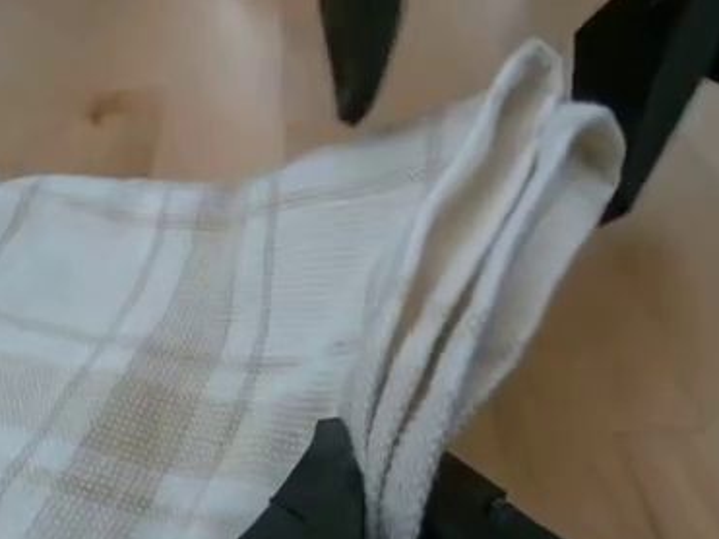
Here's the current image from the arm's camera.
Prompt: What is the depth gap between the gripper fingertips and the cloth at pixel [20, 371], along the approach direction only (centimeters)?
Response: approximately 4.5 centimeters

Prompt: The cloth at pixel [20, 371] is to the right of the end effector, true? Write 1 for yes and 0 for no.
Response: 0

